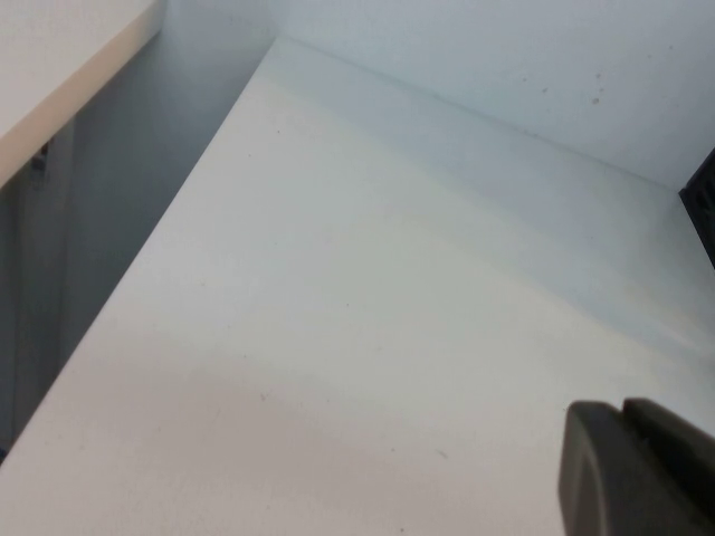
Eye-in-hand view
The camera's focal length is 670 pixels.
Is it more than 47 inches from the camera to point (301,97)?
No
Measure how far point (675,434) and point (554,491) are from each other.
Just about 22.8 centimeters.
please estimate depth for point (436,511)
27.6 centimeters.
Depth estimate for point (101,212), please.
About 72.1 centimeters.
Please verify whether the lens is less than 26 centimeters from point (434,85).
No
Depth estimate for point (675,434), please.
Depth: 9.6 centimeters.
